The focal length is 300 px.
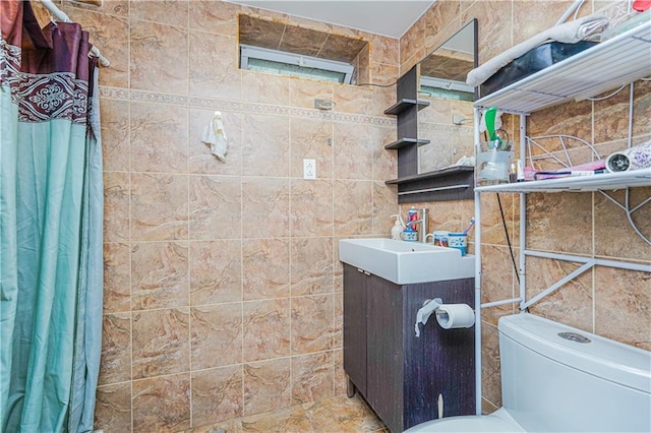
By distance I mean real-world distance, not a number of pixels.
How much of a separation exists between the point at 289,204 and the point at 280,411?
3.89ft

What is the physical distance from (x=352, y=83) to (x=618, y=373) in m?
1.97

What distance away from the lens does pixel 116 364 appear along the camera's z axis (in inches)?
58.8

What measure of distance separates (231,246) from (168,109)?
0.79 meters

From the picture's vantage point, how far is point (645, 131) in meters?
0.85

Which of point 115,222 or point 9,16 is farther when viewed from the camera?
point 115,222

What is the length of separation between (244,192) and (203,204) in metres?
0.22

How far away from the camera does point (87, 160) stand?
138 centimetres

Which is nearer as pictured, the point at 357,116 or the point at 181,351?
the point at 181,351

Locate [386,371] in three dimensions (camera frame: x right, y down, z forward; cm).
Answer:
(27, 70, 135)

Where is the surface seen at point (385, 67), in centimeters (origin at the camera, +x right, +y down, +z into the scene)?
(39, -99, 199)

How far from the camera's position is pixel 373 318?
4.79 feet

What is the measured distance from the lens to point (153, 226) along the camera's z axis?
5.08ft

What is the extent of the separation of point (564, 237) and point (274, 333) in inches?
57.2

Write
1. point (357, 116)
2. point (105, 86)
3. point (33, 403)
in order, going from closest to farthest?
point (33, 403) → point (105, 86) → point (357, 116)

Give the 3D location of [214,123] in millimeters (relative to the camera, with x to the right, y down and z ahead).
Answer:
(-593, -496, 1597)

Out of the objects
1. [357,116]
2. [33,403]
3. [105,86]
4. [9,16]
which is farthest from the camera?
[357,116]

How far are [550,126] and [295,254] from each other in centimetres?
133

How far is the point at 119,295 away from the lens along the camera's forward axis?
1500 mm

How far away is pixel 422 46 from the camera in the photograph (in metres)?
1.79

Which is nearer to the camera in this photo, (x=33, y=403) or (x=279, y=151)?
(x=33, y=403)

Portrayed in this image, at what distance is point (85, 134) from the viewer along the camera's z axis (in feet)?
4.37

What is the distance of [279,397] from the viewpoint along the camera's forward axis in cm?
173
